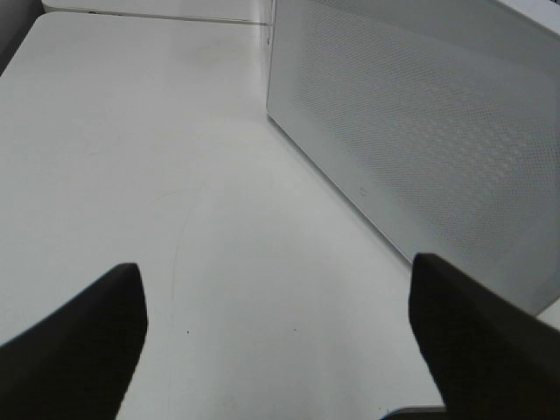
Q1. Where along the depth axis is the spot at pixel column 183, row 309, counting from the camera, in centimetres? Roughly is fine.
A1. The camera is 37 cm from the spot at pixel column 183, row 309.

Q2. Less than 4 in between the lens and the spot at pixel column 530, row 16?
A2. no

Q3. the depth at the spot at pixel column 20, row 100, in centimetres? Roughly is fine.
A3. Close to 53 cm.

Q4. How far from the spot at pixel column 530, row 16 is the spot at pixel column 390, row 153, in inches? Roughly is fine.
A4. ~6 in

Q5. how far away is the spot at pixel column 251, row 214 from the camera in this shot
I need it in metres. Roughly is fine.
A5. I'd estimate 0.44 m.

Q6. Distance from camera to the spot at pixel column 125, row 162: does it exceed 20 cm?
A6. yes

